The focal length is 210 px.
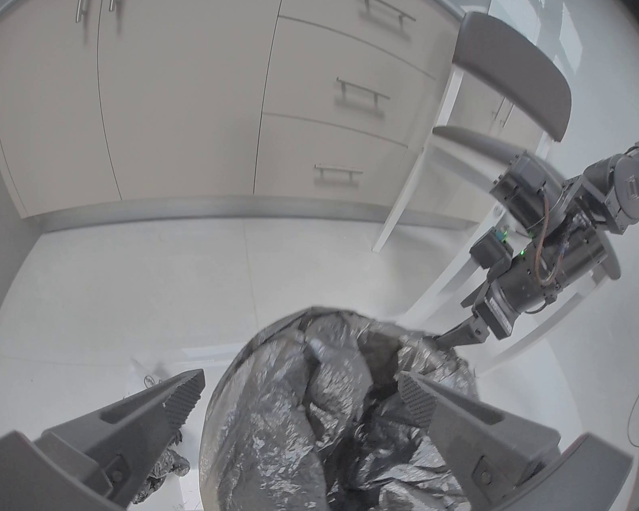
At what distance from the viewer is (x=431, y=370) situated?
0.563 feet

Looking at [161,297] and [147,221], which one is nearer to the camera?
[161,297]

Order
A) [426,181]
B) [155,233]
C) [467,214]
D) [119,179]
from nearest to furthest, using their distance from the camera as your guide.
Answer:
[119,179] < [155,233] < [426,181] < [467,214]

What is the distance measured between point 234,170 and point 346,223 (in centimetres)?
46.0

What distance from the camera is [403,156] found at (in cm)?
63.1

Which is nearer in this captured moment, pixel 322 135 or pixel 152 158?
pixel 152 158

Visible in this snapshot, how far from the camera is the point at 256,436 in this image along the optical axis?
88mm

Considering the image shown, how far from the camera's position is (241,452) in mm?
81

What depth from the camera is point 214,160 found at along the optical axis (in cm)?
45.9

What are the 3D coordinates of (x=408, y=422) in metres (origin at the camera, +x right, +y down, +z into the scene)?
(0.084, 0.146, 0.146)

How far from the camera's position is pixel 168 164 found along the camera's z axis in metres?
0.414

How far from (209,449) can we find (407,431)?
6.29 inches

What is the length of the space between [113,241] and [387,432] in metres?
0.741

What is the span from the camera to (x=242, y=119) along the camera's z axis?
1.371 ft

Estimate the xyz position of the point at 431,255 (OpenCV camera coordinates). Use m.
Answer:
(0.471, -0.005, 0.831)

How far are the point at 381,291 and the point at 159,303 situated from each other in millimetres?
568

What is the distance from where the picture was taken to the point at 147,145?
1.180 feet

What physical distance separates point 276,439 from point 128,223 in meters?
0.737

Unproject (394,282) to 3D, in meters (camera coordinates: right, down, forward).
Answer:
(0.238, 0.081, 0.639)

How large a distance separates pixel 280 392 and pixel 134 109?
0.580m

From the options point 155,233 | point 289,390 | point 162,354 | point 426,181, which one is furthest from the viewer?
point 426,181

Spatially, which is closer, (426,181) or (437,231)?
(426,181)

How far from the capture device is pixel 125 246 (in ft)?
1.428
